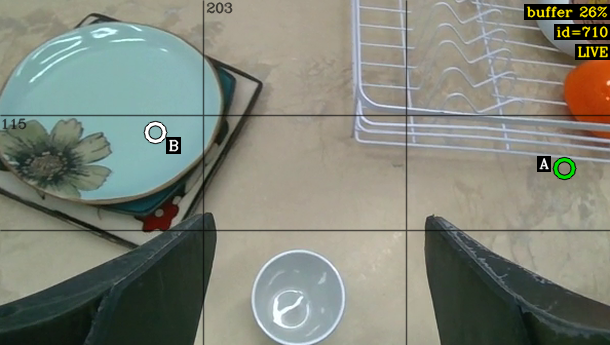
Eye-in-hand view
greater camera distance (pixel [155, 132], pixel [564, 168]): Pixel [564, 168].
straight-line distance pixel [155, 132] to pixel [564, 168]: 45.7 centimeters.
